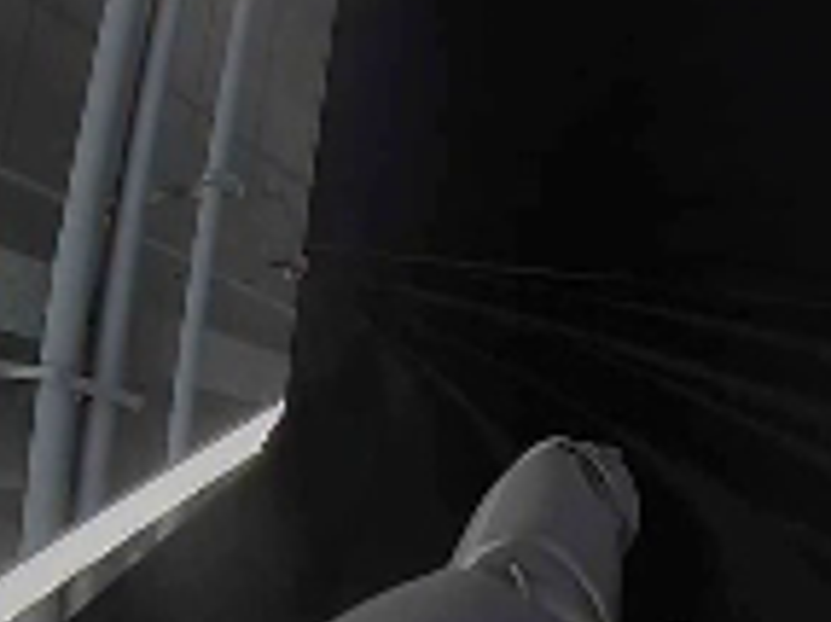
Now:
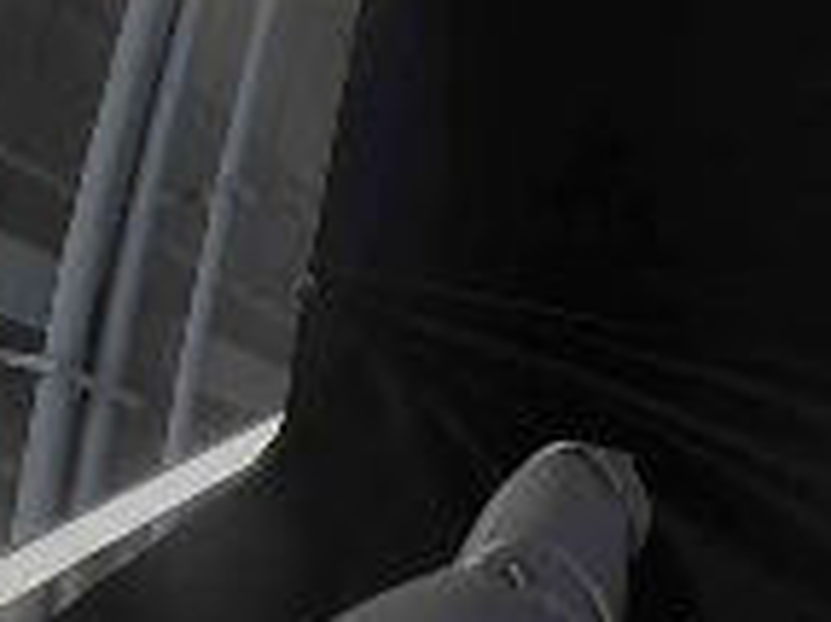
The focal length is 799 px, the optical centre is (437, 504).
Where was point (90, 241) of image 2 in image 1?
[80, 245]
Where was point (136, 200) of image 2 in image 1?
[125, 200]
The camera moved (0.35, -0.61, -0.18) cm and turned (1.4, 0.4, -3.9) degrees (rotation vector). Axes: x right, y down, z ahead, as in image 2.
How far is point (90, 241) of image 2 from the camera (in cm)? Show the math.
Match in image 1: (80, 245)
Lens distortion: too large to triangulate
Depth ≈ 221.9 cm
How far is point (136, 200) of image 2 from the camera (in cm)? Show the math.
Match in image 1: (125, 200)
Lens distortion: too large to triangulate
Depth ≈ 233.0 cm
